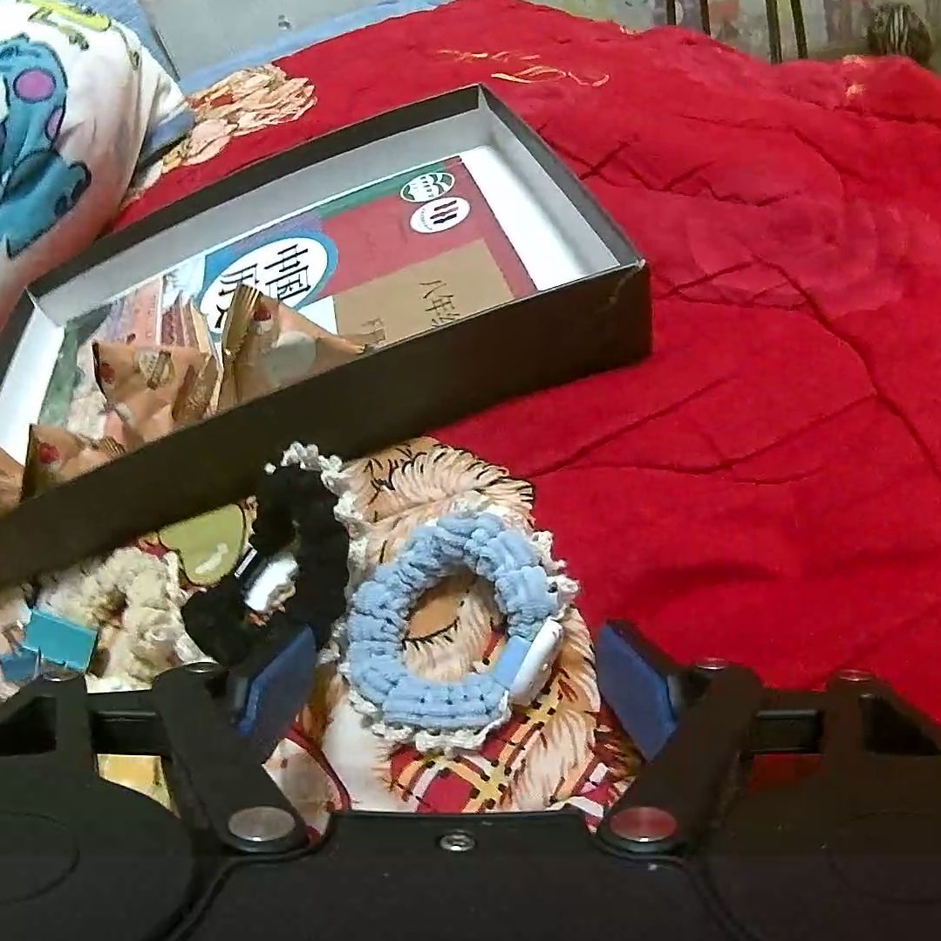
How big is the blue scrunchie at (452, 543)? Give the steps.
True size ~ 5.9 cm
Edges: (392, 723), (501, 521)
Size in the image = sqrt((501 - 392)**2 + (723 - 521)**2) = 230 px
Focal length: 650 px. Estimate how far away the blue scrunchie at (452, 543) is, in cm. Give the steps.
Distance from the camera = focal length * true size / size in the image = 650 * 5.9 / 230 = 16.7 cm
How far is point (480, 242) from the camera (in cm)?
28.2
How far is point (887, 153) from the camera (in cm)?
24.5
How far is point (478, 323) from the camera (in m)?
0.196
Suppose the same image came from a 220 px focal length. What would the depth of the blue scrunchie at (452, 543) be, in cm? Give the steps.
Distance from the camera = focal length * true size / size in the image = 220 * 5.9 / 230 = 5.6 cm
